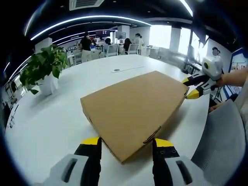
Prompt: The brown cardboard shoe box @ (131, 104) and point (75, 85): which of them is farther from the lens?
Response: point (75, 85)

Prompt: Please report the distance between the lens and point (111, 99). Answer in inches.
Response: 6.1 in

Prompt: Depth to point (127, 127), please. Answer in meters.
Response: 0.112 m

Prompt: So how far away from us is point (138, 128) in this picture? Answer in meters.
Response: 0.112 m

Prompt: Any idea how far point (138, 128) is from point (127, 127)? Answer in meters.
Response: 0.015 m

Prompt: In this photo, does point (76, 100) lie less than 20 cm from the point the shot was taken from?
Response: no

